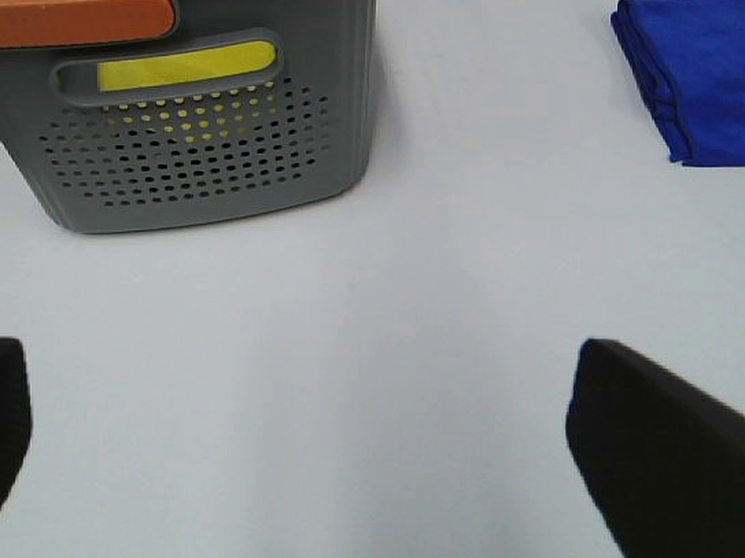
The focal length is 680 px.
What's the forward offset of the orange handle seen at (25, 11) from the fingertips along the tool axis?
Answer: Approximately 0.221 metres.
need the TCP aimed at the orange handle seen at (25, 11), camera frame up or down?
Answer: Up.
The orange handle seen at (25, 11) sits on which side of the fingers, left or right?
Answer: Left.
